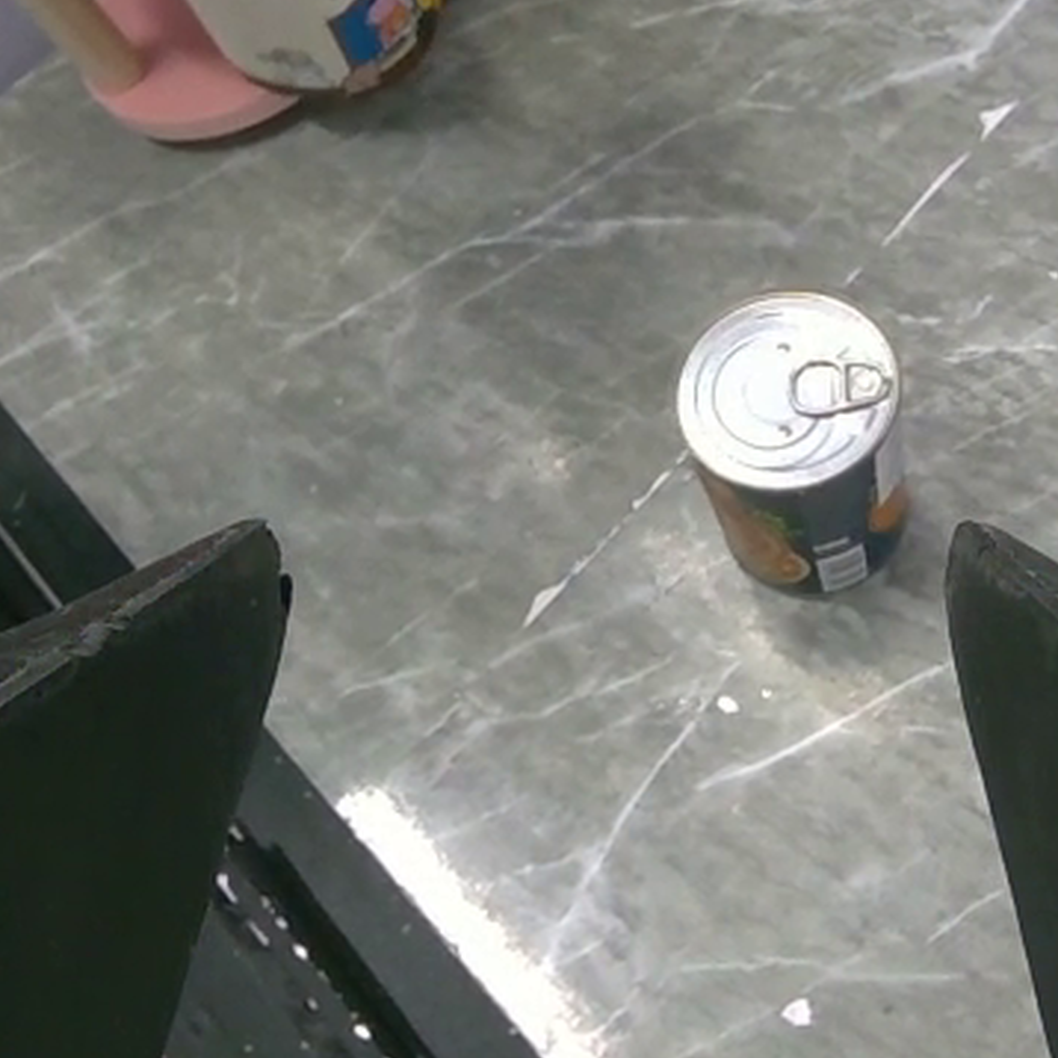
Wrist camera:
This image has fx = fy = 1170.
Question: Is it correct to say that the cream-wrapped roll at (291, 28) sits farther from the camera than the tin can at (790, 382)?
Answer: yes

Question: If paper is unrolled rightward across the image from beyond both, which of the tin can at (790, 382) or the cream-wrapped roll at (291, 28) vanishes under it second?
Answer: the tin can

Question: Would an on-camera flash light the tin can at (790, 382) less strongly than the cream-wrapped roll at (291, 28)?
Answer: no

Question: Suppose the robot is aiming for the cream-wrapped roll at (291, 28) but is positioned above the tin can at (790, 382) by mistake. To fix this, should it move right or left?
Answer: left

